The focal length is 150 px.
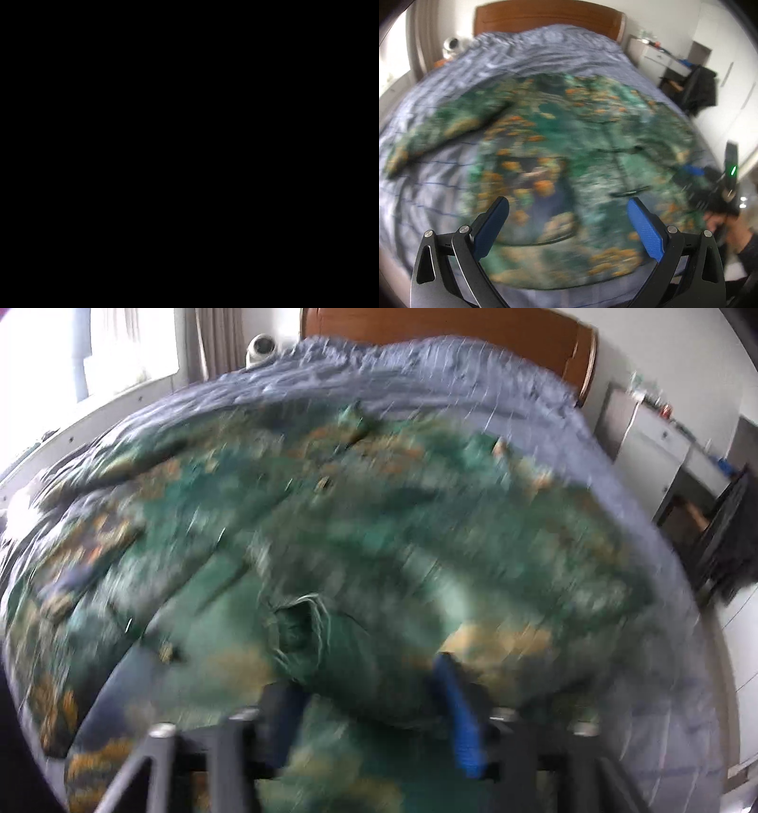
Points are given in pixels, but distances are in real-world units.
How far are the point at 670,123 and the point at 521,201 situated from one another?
42.3cm

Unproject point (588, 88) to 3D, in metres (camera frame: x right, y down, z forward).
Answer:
(0.069, -0.231, 0.452)

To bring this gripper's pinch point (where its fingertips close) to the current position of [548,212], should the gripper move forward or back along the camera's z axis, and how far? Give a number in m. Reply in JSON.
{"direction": "forward", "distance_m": 0.059}

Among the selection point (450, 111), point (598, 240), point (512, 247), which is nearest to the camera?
point (512, 247)

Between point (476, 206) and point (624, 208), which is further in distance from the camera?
point (624, 208)

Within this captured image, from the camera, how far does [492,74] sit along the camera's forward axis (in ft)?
1.566

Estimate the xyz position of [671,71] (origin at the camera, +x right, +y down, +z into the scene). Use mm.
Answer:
(1542, -1265, 1477)

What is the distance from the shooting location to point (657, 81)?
4.801 feet

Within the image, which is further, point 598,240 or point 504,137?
point 504,137

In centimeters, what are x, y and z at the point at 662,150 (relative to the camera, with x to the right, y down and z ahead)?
(23.0, -1.7, 30.2)

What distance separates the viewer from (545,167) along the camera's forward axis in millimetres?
235

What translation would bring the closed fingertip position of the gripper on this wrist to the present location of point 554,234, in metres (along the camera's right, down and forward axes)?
(-0.017, 0.066, 0.041)

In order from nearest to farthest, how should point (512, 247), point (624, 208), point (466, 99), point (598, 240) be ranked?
1. point (512, 247)
2. point (598, 240)
3. point (624, 208)
4. point (466, 99)

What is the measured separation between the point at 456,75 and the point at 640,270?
37.59 inches

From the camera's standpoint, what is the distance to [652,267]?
171 mm

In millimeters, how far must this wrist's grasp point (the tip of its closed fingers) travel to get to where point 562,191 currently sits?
85

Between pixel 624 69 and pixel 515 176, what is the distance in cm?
95.9

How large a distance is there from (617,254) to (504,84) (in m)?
0.502

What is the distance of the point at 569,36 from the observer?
1.023 meters

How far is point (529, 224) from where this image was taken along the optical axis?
0.574ft

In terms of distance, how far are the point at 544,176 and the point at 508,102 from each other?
0.215 metres

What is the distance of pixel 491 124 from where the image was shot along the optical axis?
11.53 inches

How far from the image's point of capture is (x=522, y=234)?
163 mm

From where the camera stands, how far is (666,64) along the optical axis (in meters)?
1.235

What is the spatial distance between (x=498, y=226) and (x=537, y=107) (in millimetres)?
303

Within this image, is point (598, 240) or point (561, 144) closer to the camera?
point (598, 240)

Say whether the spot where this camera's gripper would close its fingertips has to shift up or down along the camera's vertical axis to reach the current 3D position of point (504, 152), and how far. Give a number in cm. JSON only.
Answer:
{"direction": "up", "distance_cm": 4.3}
